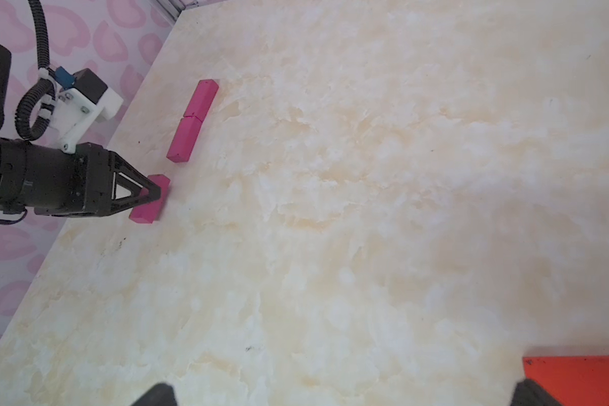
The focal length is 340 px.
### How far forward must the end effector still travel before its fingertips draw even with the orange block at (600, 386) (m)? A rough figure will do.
0.07 metres

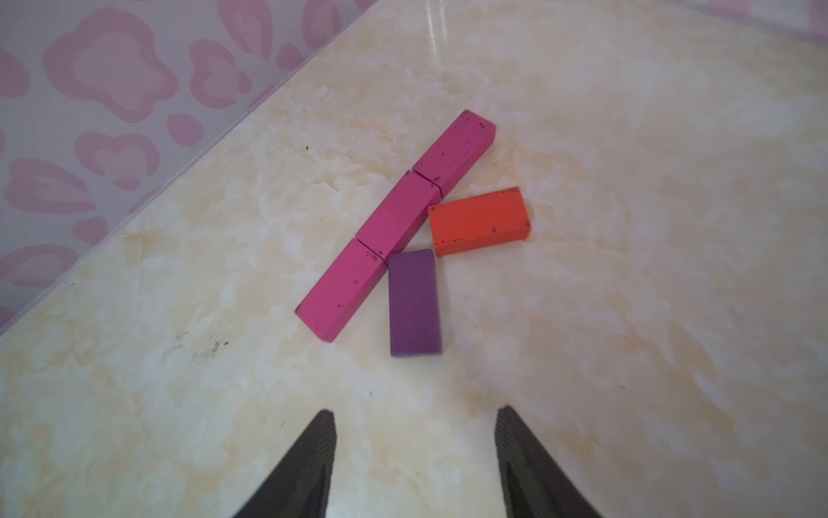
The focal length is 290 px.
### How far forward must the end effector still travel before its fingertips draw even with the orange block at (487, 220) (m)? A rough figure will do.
0.11 metres

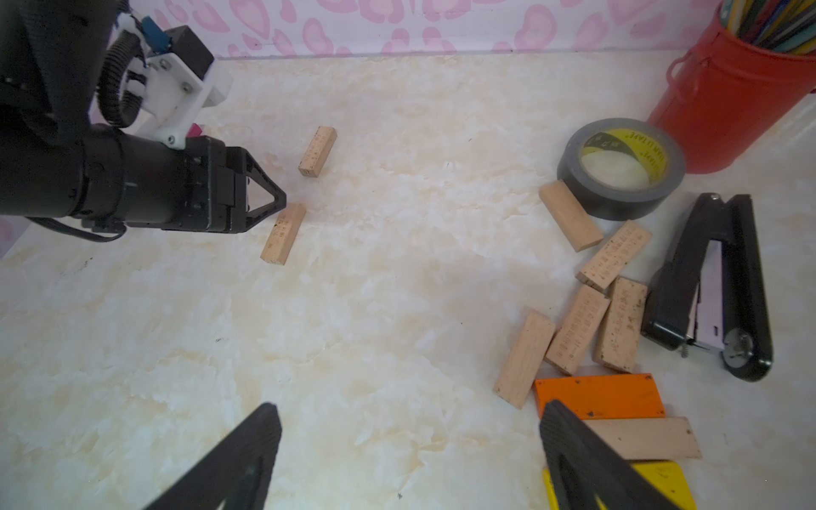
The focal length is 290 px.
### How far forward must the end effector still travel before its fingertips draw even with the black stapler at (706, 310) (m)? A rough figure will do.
0.13 metres

